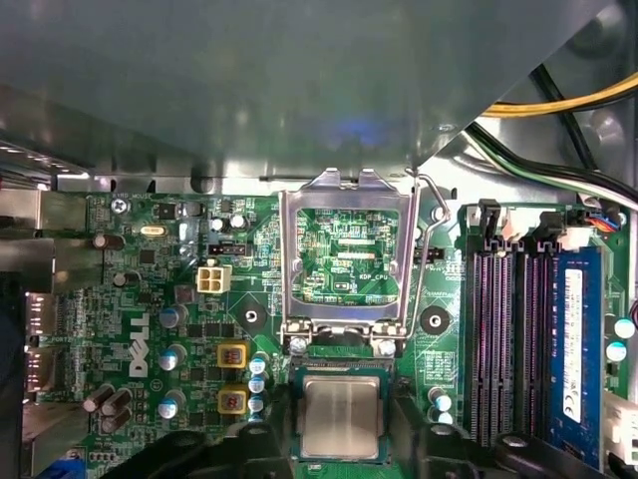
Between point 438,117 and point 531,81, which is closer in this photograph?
point 438,117

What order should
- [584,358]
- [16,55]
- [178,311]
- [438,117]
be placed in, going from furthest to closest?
[178,311] → [584,358] → [438,117] → [16,55]

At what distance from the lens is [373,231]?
162 millimetres

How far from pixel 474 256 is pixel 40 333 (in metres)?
0.179

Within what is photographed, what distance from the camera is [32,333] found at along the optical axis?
0.520 ft

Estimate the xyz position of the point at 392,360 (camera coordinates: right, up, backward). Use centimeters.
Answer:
(3.0, -4.6, -15.8)

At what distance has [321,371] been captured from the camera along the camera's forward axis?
156 millimetres

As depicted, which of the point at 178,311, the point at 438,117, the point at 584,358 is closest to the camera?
the point at 438,117

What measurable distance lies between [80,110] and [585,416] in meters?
0.177

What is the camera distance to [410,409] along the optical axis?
0.138 m

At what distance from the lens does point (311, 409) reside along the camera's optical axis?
154 mm

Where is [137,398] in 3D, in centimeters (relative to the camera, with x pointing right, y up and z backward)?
(-7.5, -6.3, -16.2)

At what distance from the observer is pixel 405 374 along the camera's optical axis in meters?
0.161

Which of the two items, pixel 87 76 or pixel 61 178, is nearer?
pixel 87 76

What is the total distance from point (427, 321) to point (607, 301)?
7.5 cm

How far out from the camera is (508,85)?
70 millimetres

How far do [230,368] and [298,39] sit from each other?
0.134 m

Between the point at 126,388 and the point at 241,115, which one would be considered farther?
the point at 126,388

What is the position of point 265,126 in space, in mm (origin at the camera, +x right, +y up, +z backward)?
(-13, 30, -99)

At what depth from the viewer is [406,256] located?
0.144m

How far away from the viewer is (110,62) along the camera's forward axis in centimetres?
6.6

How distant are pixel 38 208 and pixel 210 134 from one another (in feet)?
0.249

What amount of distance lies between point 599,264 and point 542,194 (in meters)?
0.048
